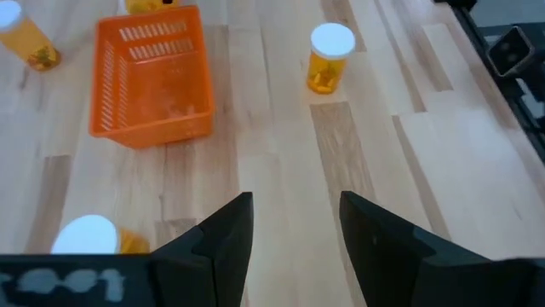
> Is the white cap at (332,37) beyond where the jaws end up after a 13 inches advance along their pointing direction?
no
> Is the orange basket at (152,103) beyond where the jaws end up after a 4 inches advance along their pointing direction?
yes
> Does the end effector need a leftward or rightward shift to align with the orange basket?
left
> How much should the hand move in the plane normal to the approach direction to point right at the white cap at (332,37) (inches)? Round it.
right by 2 / up by 3
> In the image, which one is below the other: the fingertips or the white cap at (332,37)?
the fingertips
